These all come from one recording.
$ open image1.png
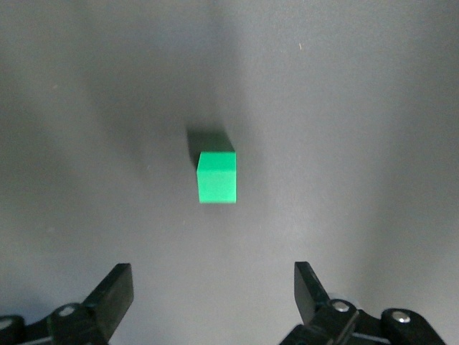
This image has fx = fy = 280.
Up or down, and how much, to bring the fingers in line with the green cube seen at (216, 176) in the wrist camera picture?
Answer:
Approximately 0.054 m up.
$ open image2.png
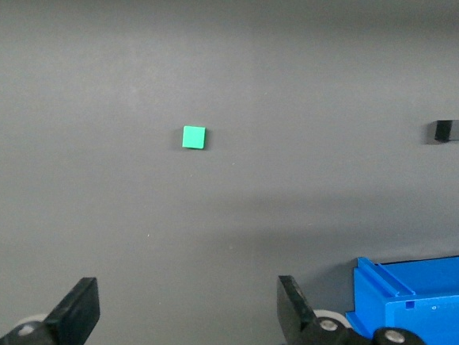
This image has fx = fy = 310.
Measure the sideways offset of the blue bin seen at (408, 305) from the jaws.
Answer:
I'd say 0.306 m right.
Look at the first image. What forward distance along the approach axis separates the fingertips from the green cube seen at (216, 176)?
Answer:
The green cube seen at (216, 176): 0.093 m.
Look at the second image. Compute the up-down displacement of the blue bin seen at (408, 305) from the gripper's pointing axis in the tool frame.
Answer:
Go 0.147 m down.
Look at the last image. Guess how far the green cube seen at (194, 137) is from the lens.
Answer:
Maybe 0.524 m.
